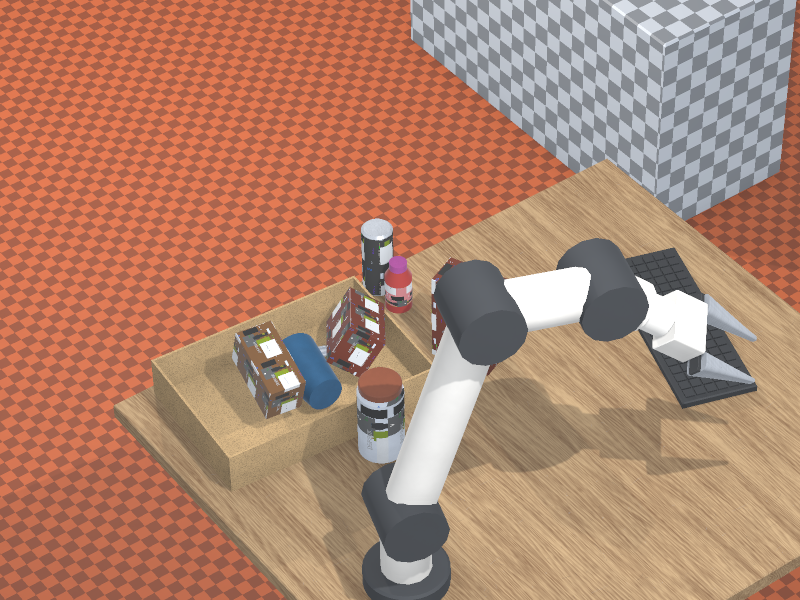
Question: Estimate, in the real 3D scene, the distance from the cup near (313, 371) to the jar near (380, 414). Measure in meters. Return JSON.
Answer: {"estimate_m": 0.18}

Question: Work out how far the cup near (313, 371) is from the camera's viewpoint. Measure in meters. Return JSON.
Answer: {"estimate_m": 4.57}

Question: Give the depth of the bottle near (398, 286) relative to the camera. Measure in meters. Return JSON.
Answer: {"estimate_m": 4.74}

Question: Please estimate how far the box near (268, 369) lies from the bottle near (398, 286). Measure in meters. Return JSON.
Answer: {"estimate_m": 0.33}

